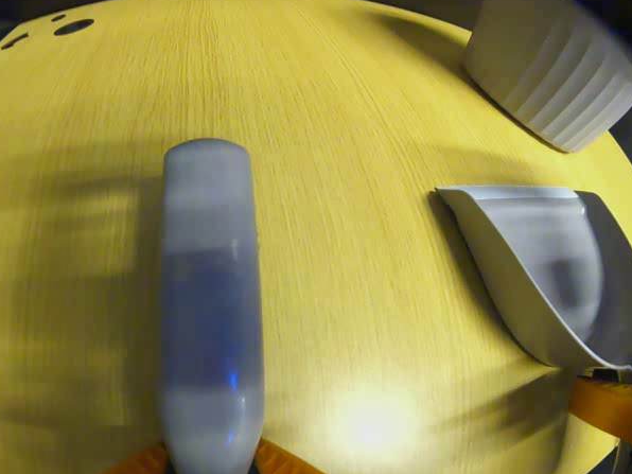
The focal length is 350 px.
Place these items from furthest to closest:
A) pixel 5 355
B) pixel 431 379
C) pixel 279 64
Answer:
pixel 279 64, pixel 431 379, pixel 5 355

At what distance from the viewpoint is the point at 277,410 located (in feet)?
0.45

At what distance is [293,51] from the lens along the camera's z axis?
0.25m

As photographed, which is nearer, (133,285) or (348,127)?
(133,285)

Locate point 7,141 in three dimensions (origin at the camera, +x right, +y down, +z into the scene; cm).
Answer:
(-20.4, -9.1, 15.8)

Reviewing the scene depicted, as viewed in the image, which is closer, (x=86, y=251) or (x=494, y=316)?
(x=86, y=251)

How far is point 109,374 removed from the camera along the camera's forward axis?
12.0 cm

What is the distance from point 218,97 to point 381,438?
249 mm

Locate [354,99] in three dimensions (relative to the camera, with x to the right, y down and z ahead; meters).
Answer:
(0.036, -0.116, 0.236)

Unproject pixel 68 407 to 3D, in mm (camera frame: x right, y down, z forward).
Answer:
(-111, 89, 107)

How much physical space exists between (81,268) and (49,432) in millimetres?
98

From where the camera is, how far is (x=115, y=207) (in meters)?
0.15

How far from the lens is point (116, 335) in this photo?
12.9 cm

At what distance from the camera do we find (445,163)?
0.24m

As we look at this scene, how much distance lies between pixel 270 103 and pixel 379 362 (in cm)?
18.9

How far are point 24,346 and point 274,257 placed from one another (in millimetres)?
139

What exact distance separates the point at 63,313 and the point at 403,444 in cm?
19.3

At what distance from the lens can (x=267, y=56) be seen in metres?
0.24

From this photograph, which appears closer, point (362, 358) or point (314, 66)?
point (362, 358)

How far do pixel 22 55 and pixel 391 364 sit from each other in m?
0.44

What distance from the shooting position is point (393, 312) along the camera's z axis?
0.17 m

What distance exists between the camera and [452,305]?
0.19 m

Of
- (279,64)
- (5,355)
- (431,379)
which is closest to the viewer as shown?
(5,355)
